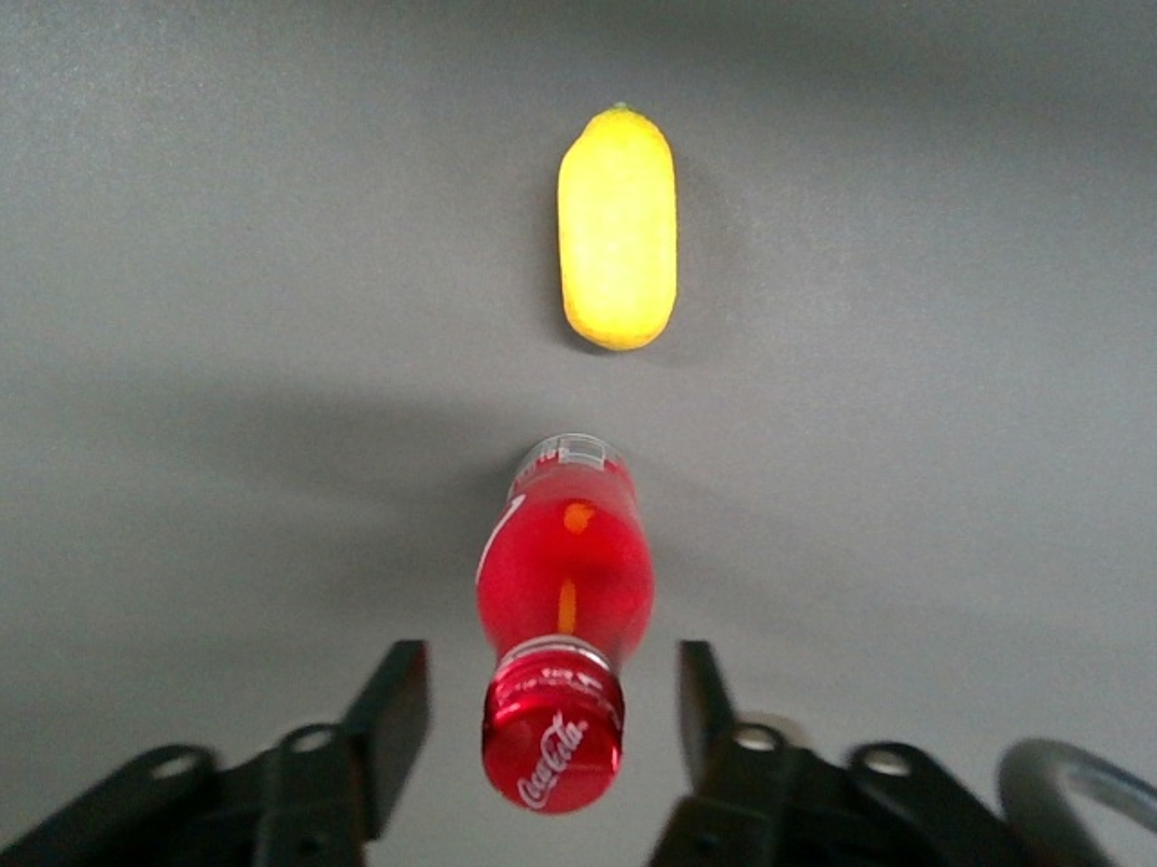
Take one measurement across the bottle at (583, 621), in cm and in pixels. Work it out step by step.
Real size ≈ 4.1 cm
Opposite edges: (483, 626), (647, 619)
Apparent size = √((647 − 483)² + (626 − 619)²) = 164 px
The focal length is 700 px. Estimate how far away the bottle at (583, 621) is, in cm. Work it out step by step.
Depth = focal length × real size / apparent size = 700 × 4.1 / 164 = 17.5 cm
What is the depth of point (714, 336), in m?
0.284
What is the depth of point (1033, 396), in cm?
29.3
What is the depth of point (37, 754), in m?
0.310
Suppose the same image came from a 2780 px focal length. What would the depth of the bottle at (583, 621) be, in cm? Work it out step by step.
Depth = focal length × real size / apparent size = 2780 × 4.1 / 164 = 69.5 cm
